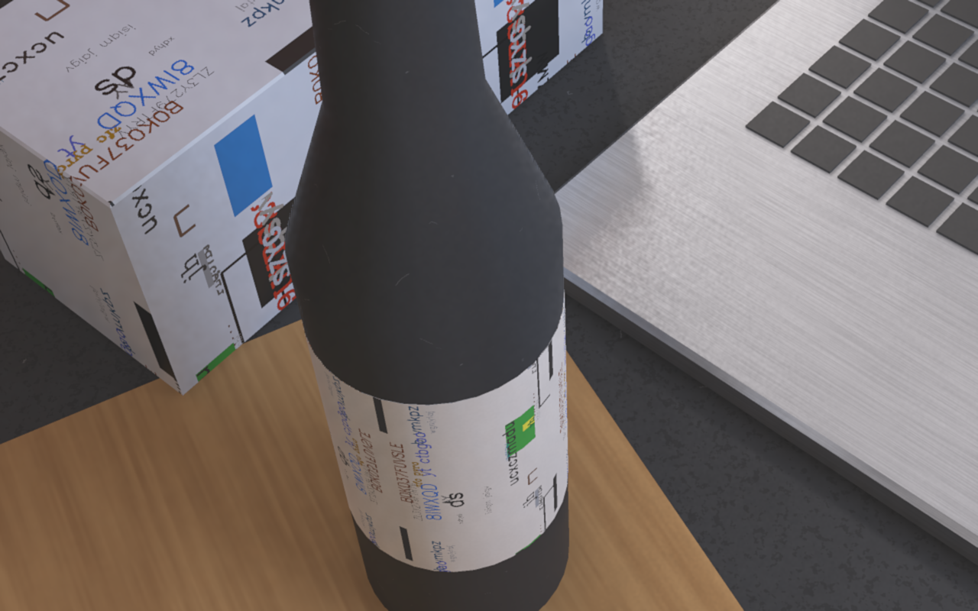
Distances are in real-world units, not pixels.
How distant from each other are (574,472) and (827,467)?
2.95 inches

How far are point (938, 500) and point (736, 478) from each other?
0.189 feet

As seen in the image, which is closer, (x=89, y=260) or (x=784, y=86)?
(x=89, y=260)

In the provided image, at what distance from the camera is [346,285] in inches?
11.29

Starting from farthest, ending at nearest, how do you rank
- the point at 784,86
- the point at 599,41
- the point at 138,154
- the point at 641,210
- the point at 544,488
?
the point at 599,41 > the point at 784,86 > the point at 641,210 > the point at 138,154 > the point at 544,488

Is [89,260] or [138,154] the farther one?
[89,260]

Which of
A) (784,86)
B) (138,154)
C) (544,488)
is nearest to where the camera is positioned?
(544,488)

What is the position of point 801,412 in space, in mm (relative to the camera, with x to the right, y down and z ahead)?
(93, 32, 424)

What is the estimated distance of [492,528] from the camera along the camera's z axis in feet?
1.155

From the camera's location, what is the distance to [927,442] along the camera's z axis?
41.5 centimetres

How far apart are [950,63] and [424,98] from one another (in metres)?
0.315

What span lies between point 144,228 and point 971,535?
0.806ft

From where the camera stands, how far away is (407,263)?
0.917 feet

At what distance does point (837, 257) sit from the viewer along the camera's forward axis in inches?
18.11

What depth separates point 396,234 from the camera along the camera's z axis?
276 millimetres

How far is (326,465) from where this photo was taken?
435mm

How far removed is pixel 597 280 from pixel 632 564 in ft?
0.318

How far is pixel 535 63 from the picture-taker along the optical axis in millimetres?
522

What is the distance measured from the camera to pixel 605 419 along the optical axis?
440 mm

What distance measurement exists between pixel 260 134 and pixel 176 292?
2.10 inches

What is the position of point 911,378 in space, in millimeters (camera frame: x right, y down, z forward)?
(127, 22, 429)

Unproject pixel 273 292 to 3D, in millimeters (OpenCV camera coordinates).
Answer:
(-70, -4, 465)

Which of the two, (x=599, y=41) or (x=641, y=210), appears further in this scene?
(x=599, y=41)
